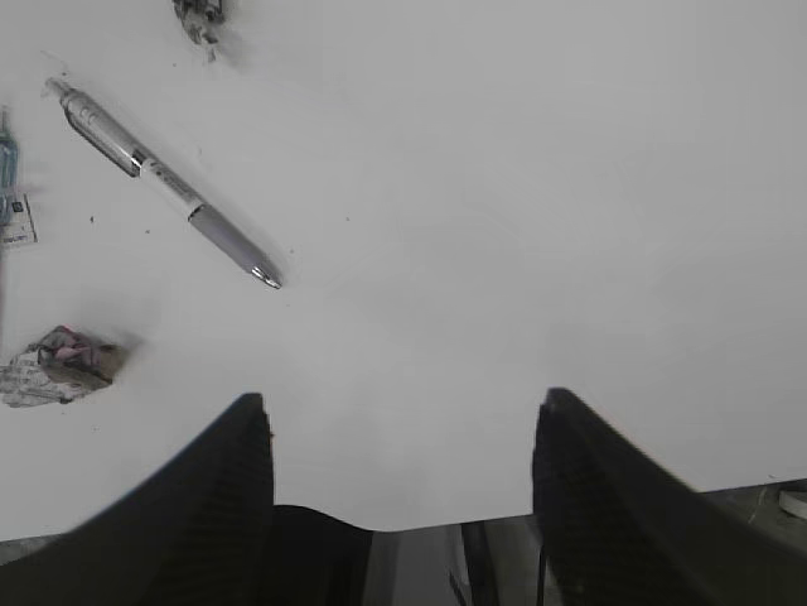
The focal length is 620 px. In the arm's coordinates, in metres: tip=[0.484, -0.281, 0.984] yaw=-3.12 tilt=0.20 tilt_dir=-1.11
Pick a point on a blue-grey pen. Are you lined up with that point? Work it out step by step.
Blue-grey pen: pixel (85, 114)
Going straight down, the gripper lands at: (426, 235)
Error right in the image ≈ -0.166 m
Error up in the image ≈ 0.058 m
Image right, in the arm's axes = (cos(yaw), sin(yaw)) = (cos(-3.12), sin(-3.12)) = (-1.000, -0.022)
Image up, in the arm's axes = (-sin(yaw), cos(yaw)) = (0.022, -1.000)
Move = error right · image right + error up · image up = -0.166 · (-1.000, -0.022) + 0.058 · (0.022, -1.000) = (0.167, -0.054) m
New position = tip + move = (0.484, -0.281) + (0.167, -0.054) = (0.651, -0.335) m
Distance to move = √(0.167² + (-0.054)²) = 0.176 m
Lined up (within 0.02 m)? 0.176 ≥ 0.02, so no
